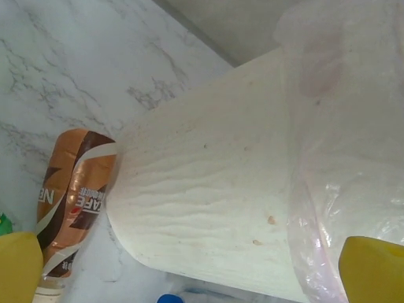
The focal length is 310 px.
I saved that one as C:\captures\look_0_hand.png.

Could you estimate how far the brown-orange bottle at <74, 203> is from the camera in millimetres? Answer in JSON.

{"result_mm": 268}

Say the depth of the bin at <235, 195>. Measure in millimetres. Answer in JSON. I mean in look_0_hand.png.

{"result_mm": 223}

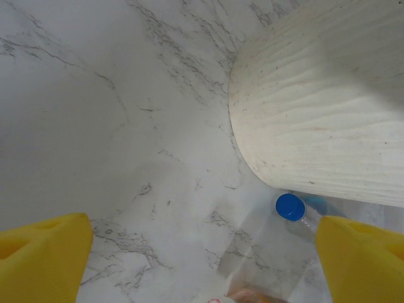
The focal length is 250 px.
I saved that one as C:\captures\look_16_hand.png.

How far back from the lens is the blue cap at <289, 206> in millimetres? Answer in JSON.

{"result_mm": 297}

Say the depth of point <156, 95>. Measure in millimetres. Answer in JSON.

{"result_mm": 228}

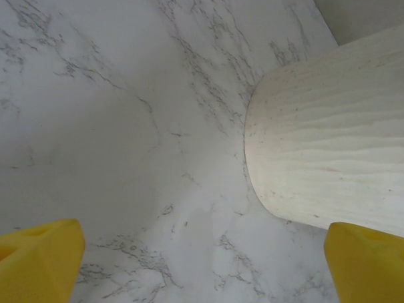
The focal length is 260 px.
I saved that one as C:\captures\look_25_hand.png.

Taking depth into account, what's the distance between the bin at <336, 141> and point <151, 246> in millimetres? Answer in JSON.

{"result_mm": 189}

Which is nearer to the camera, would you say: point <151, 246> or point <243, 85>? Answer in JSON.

{"result": "point <151, 246>"}

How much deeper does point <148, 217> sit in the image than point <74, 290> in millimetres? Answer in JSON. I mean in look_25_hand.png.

{"result_mm": 43}

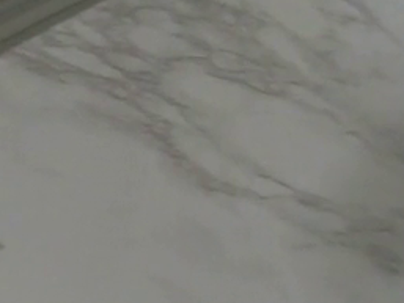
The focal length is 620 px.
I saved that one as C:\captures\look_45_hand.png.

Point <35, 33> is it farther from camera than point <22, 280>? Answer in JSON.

{"result": true}

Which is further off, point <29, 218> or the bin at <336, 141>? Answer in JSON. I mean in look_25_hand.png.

{"result": "bin at <336, 141>"}

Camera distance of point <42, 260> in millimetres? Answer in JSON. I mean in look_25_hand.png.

{"result_mm": 73}

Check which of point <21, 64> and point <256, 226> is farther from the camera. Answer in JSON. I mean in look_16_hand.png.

{"result": "point <256, 226>"}

